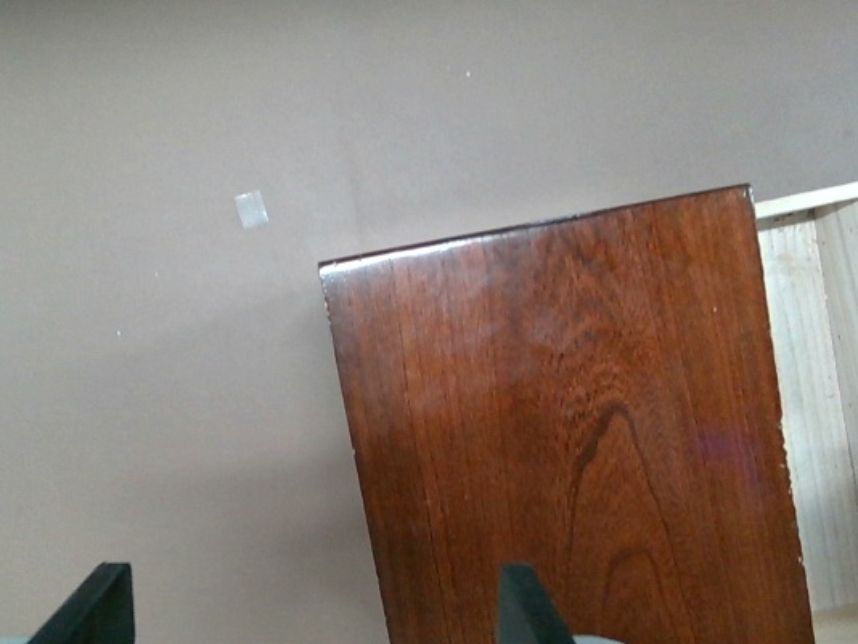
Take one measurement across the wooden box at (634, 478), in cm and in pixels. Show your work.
True span ~ 25.3 cm
Endpoints: (367, 517), (785, 457)
Span in pixels = sqrt((785 - 367)**2 + (517 - 457)**2) = 422 px
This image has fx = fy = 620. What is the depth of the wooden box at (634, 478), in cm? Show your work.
Depth = focal length * true span / span in pixels = 620 * 25.3 / 422 = 37.2 cm
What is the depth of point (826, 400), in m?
0.452
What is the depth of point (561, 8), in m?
0.552
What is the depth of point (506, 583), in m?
0.138
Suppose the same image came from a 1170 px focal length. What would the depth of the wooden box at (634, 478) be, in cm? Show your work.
Depth = focal length * true span / span in pixels = 1170 * 25.3 / 422 = 70.1 cm
